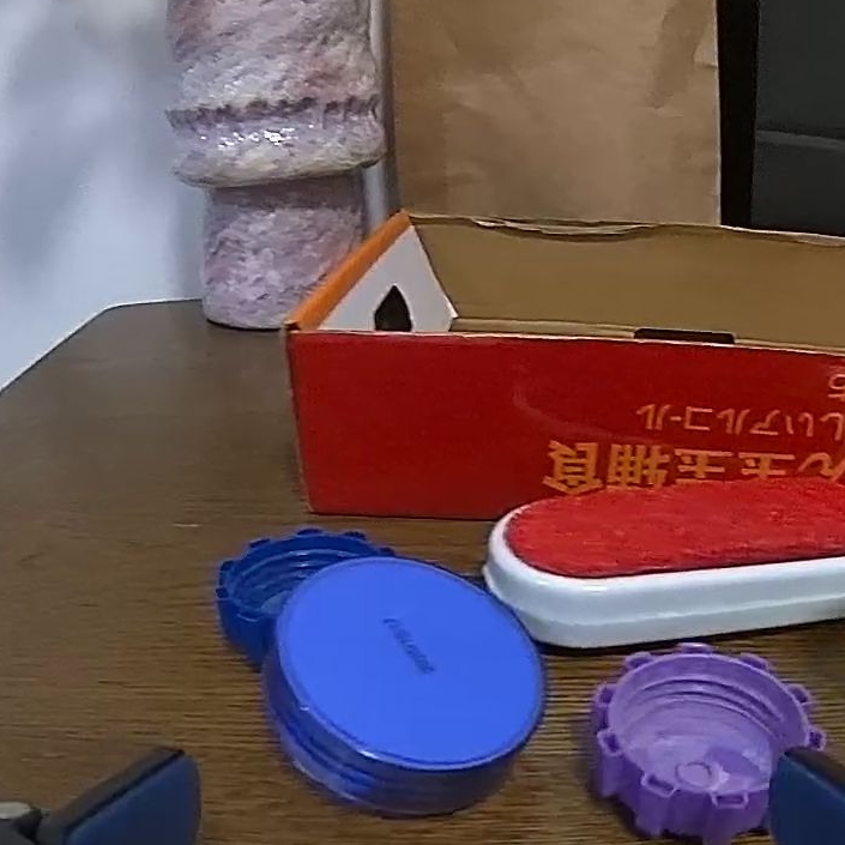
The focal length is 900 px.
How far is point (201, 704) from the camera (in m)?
0.24
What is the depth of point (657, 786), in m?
0.18
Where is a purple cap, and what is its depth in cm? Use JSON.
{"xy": [695, 741], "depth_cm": 19.5}
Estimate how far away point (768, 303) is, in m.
0.49
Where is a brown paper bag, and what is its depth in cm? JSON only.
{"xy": [551, 59], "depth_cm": 49.0}
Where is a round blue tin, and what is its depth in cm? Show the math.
Location: (406, 682)
Edge pixels: (267, 629), (525, 745)
Size in pixels = sqrt((525 - 267)^2 + (745 - 629)^2) = 283 px
Physical size ≈ 6.4 cm
Depth = focal length * physical size / size in pixels = 900 * 6.4 / 283 = 20.4 cm
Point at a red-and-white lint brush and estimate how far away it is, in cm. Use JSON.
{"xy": [683, 556], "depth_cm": 24.8}
